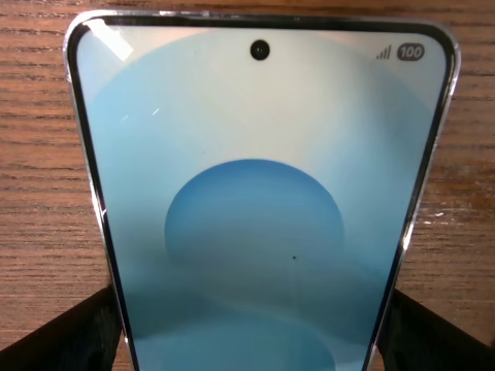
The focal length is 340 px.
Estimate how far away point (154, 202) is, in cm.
7.1
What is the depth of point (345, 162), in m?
0.067
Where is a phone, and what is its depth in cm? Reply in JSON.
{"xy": [262, 119], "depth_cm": 6.3}
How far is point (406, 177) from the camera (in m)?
0.070
